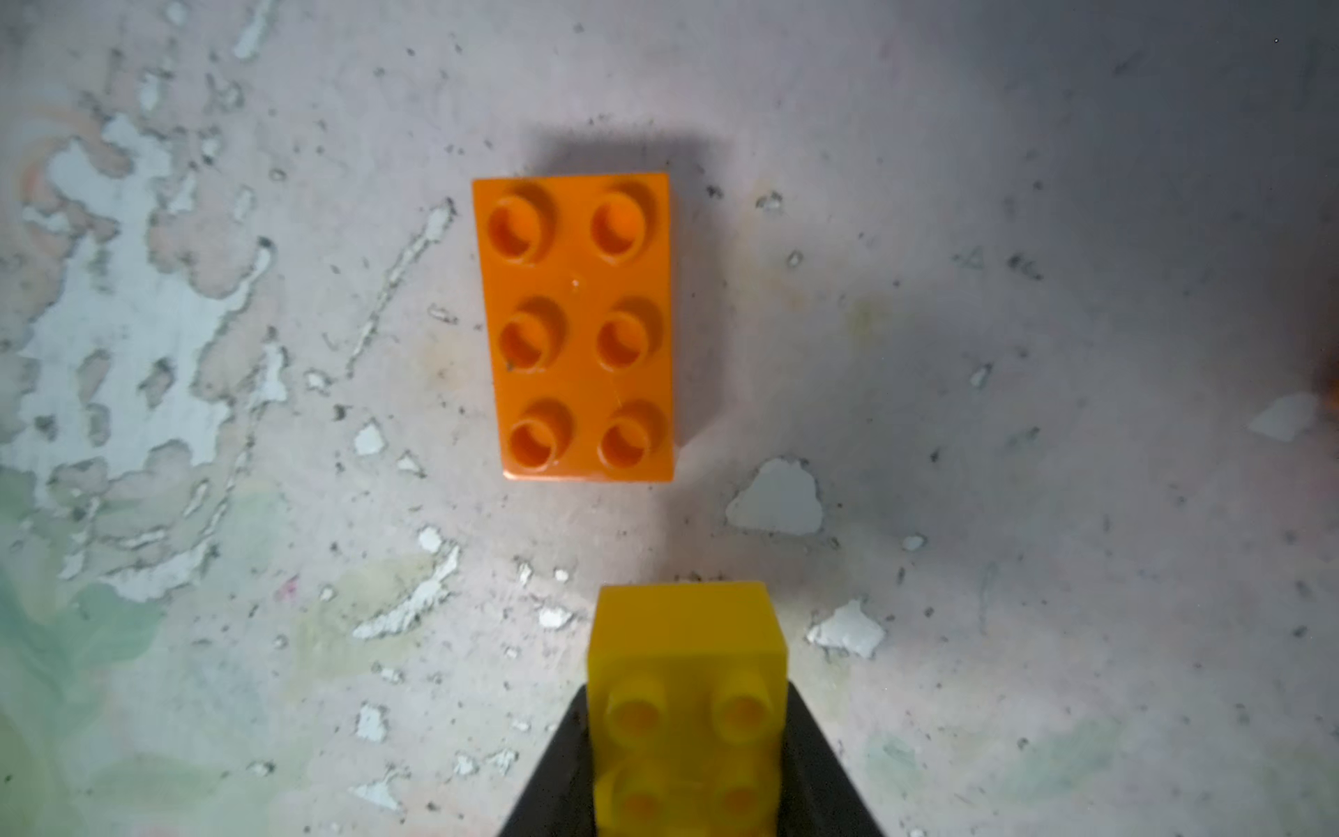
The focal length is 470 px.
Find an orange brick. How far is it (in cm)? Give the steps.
Location: (574, 236)
Edges: (487, 331), (670, 326)
Size in pixels = √((670 − 487)² + (331 − 326)²) = 183 px
True size ≈ 3.2 cm
Distance from the camera = focal length × true size ÷ size in pixels = 470 × 3.2 ÷ 183 = 8.2 cm
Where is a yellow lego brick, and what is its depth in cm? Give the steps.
Location: (685, 658)
Edges: (588, 709), (785, 709)
Size in pixels = 785 − 588 = 197 px
True size ≈ 3.2 cm
Distance from the camera = focal length × true size ÷ size in pixels = 470 × 3.2 ÷ 197 = 7.6 cm
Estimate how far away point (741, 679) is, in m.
0.07
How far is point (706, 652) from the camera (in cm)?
7.4
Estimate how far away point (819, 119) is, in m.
0.09
